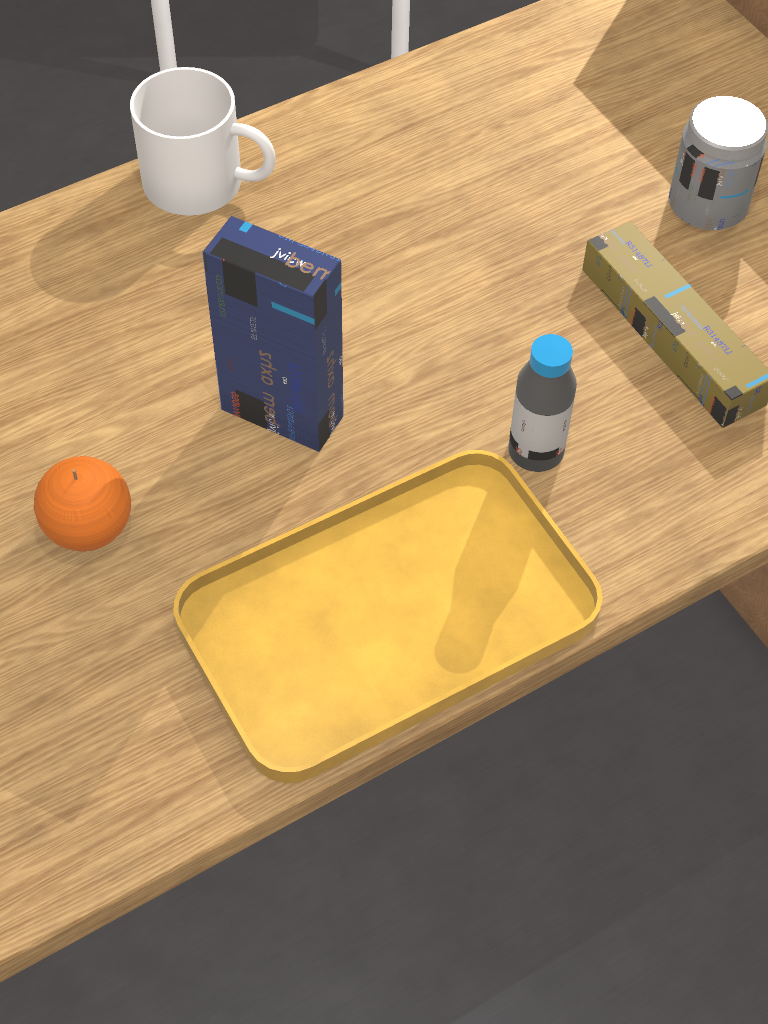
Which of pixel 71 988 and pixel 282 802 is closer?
pixel 282 802

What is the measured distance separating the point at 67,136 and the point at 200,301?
1.34m

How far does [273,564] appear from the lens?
116.3 cm

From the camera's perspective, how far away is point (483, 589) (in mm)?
1154

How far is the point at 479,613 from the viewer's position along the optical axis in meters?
1.14

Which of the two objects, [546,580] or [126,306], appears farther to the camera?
[126,306]

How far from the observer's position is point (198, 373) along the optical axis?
126.6 centimetres

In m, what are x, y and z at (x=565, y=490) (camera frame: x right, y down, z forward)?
(0.140, -0.017, 1.207)

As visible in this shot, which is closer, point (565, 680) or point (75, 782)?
point (75, 782)

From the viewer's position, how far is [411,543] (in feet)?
3.86

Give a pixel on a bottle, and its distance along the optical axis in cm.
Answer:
(543, 405), 114.7 cm

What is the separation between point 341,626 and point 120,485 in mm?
191

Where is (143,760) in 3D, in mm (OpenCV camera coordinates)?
(-165, 171, 1078)

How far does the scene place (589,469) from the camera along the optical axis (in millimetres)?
1219

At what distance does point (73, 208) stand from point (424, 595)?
1.614 feet

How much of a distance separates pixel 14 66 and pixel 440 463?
5.650 ft

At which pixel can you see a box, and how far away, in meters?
[677,324], 1.253 meters

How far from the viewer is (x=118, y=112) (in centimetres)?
256.5

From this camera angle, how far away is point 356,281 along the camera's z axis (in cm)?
132.3
